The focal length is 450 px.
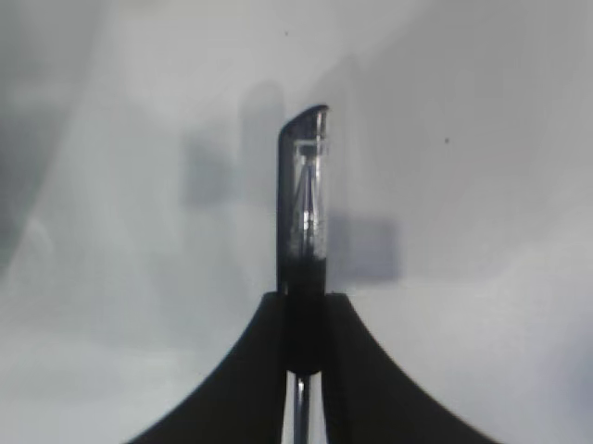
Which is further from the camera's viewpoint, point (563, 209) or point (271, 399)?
point (563, 209)

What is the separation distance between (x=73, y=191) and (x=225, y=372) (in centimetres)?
9.2

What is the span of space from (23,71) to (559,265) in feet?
0.581

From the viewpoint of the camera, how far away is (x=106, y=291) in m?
0.148

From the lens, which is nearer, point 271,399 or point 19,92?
point 271,399

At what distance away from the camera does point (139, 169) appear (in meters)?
0.144

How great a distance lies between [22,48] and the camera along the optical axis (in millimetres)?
140

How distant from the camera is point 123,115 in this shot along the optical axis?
142mm

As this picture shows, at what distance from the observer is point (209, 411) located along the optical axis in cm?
6.9

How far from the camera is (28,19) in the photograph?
13.9 centimetres

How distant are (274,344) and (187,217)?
67 mm

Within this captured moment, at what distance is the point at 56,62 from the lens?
0.459 ft

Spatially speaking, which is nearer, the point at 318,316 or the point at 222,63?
the point at 318,316

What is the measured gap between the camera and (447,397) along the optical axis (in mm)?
151

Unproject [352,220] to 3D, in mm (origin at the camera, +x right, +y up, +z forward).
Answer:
(18, -4, 145)

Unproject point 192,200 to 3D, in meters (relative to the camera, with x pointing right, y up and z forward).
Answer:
(-0.033, 0.002, 0.145)

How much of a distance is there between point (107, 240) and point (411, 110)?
0.104 meters

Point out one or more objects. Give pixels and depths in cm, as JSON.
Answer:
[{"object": "pen", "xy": [303, 213], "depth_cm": 10.5}]
